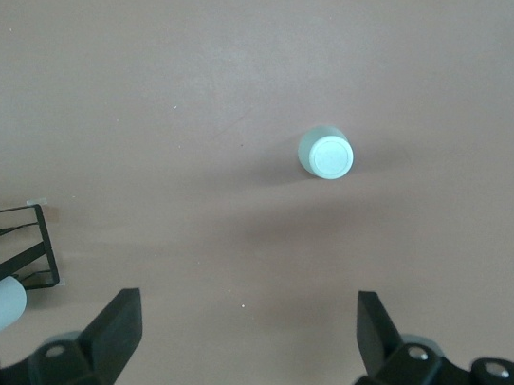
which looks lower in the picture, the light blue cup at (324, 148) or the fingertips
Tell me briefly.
In the picture, the fingertips appear lower than the light blue cup at (324, 148).
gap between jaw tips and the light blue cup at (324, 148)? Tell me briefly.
About 314 millimeters straight-line.
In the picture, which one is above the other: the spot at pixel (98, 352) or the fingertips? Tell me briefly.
In the picture, the fingertips are above the spot at pixel (98, 352).
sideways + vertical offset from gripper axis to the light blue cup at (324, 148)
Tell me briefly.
Move the gripper 73 millimeters right and 48 millimeters up.
